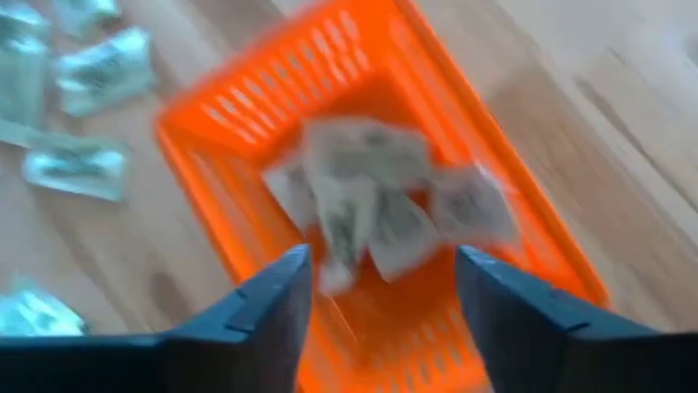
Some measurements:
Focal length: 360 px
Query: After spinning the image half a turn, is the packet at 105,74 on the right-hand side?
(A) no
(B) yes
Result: (B)
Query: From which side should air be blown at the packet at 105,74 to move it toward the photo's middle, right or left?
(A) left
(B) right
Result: (A)
